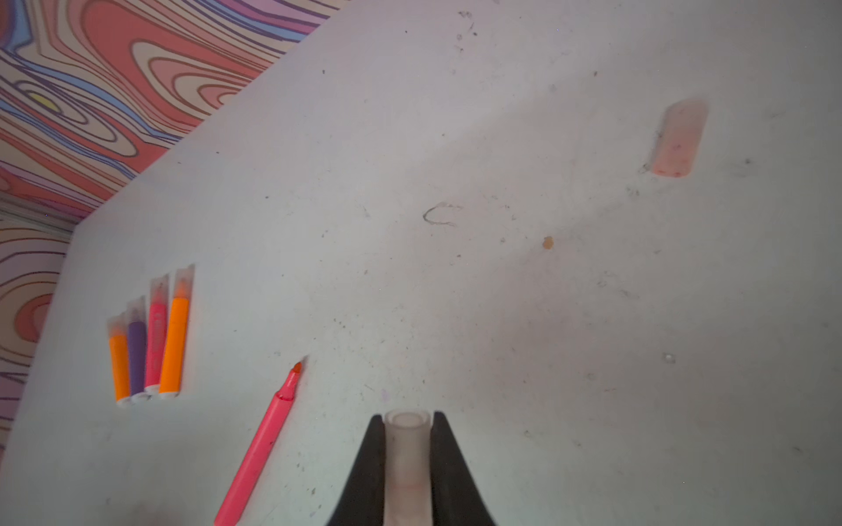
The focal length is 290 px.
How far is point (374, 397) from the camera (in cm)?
20.1
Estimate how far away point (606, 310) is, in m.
0.156
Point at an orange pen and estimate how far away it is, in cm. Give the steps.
Position in the image: (176, 331)
Endpoints: (168, 397), (184, 269)
Size in pixels = sqrt((184 - 168)**2 + (397 - 269)**2) = 129 px
Physical size ~ 13.8 cm
Depth = focal length * physical size / size in pixels = 290 * 13.8 / 129 = 31.0 cm
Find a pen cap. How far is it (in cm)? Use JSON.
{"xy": [182, 291], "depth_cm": 33.9}
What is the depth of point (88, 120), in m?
0.477
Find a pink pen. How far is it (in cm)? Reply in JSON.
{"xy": [258, 452], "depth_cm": 21.8}
